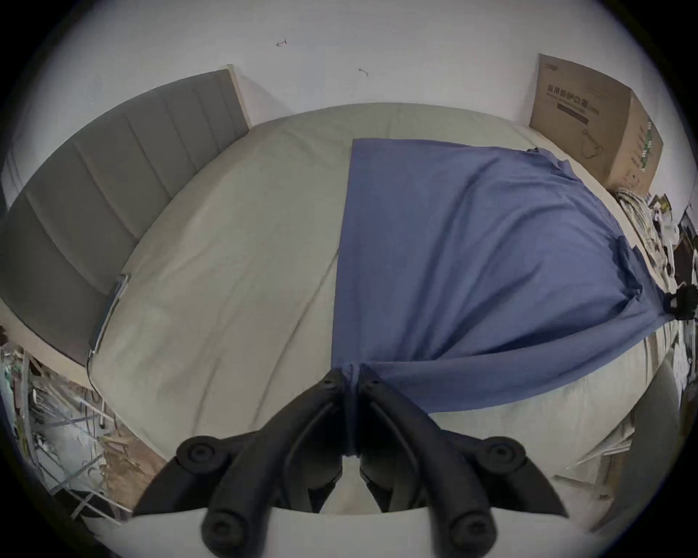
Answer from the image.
* **the spot at (255,334) depth:** 16.4 centimetres
* **the spot at (303,104) distance to camera:** 73.1 centimetres
* **range delta the spot at (321,319) minus the spot at (451,402):** 5.2 centimetres
* **the spot at (440,211) z distance from camera:** 21.2 centimetres
